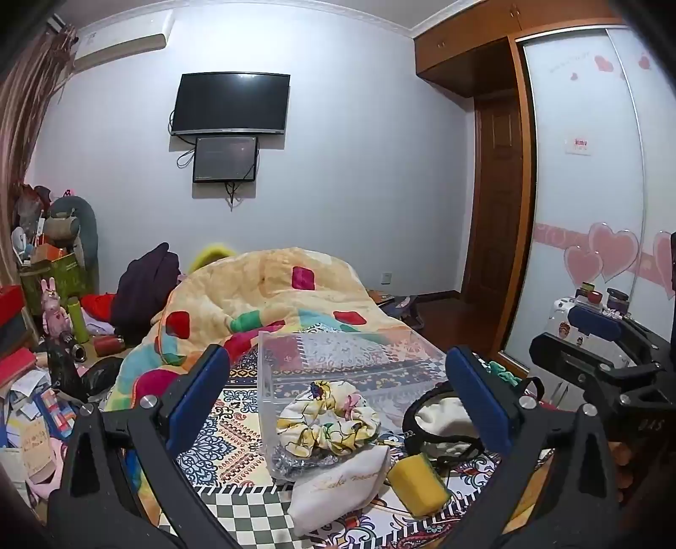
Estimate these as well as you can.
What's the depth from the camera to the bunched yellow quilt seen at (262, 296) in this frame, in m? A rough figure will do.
0.82 m.
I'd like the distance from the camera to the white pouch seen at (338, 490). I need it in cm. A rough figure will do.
14 cm.
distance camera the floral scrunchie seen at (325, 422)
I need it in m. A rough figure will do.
0.20 m.
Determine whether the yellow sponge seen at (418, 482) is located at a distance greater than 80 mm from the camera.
Yes.
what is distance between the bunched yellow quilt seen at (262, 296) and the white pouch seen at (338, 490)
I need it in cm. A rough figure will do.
73 cm.
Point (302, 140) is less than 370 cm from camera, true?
Yes.
